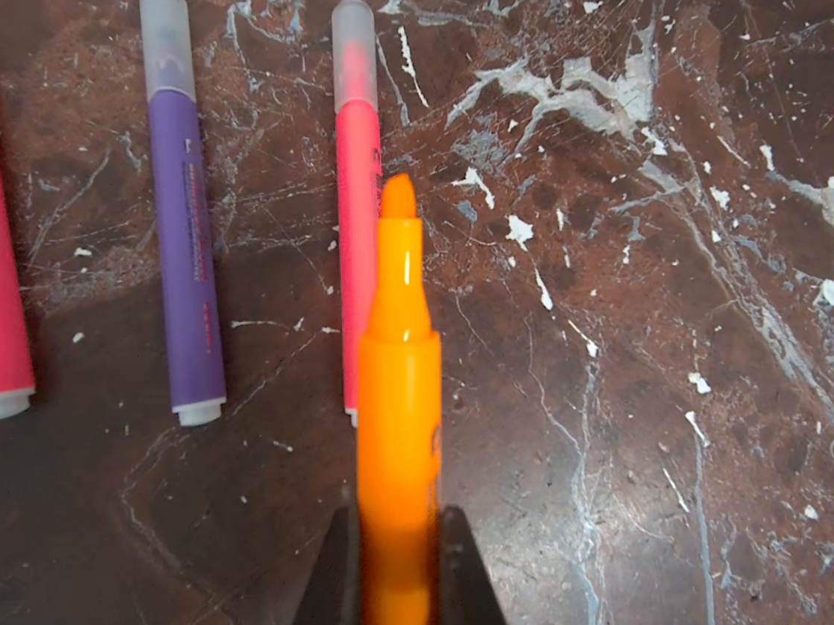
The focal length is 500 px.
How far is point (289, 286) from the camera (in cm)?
16.9
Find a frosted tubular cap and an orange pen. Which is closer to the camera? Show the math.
Frosted tubular cap: pixel (160, 4), depth ~ 16.9 cm
Orange pen: pixel (397, 436), depth ~ 7.3 cm
Compare the depths: 7.3 < 16.9
Closer to the camera: orange pen
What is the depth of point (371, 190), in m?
0.165
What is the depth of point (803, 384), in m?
0.183
